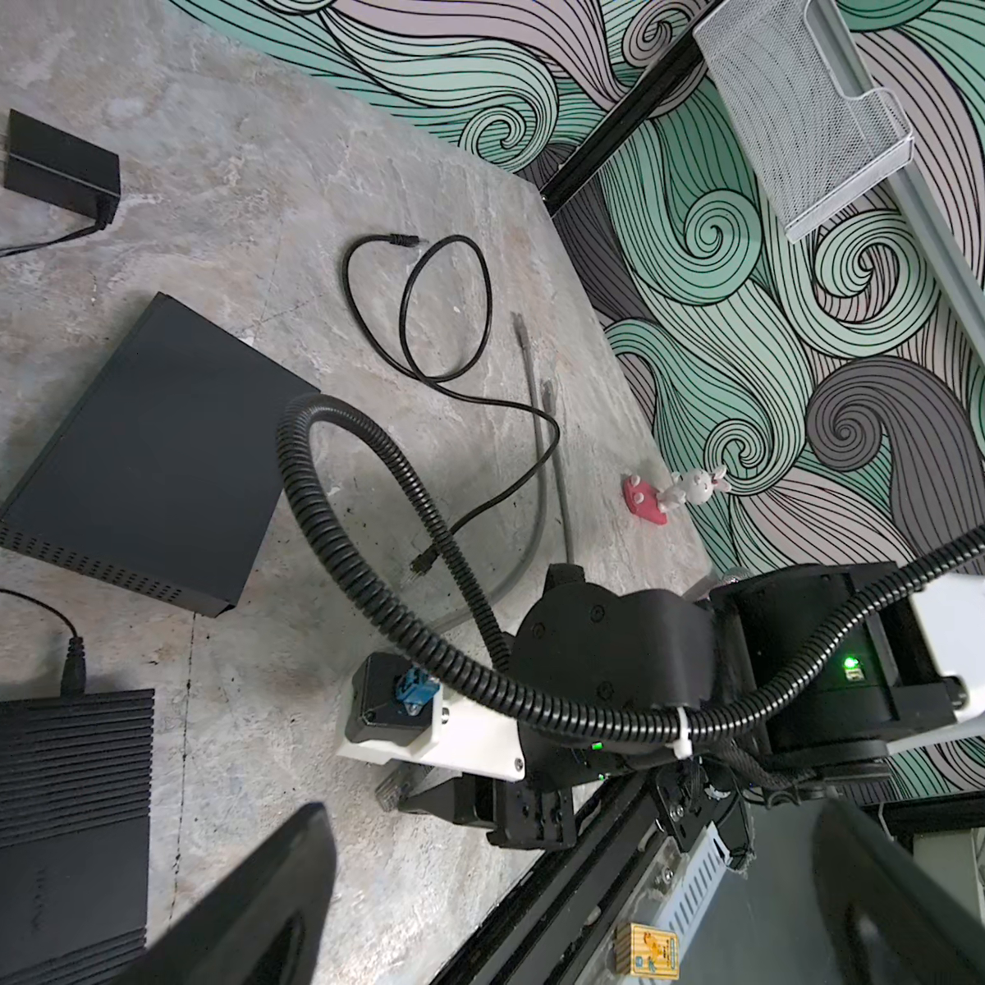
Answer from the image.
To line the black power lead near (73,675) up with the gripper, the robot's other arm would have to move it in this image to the right.
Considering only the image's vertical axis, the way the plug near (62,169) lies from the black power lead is up.
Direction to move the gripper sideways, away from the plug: right.
